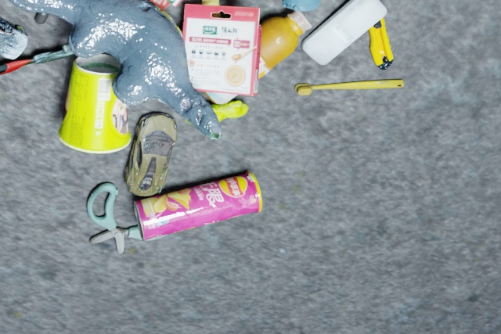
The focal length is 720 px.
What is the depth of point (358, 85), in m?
1.185
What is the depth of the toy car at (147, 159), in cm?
118.2
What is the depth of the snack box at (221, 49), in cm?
105.0
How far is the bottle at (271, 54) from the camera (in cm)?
109.4
